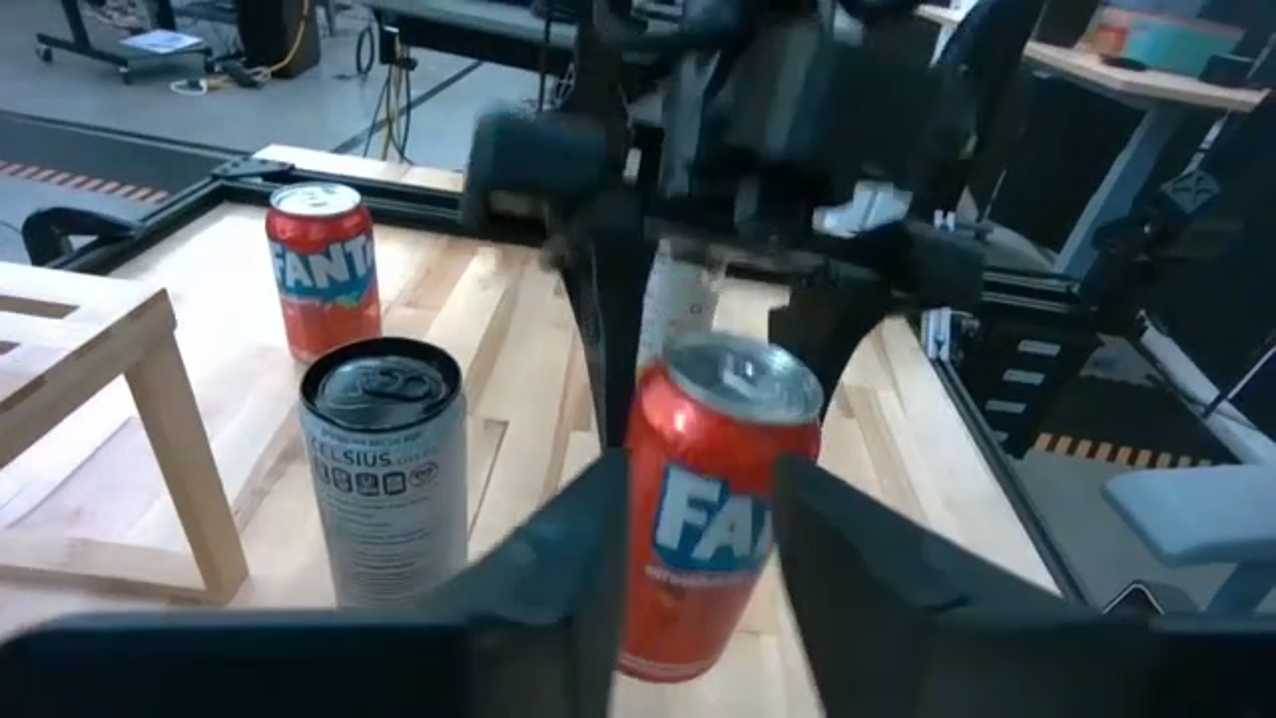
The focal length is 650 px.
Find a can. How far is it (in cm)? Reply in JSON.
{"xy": [383, 397], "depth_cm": 22.3}
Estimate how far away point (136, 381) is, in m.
0.236
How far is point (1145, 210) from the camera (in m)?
0.675
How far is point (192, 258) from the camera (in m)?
0.563
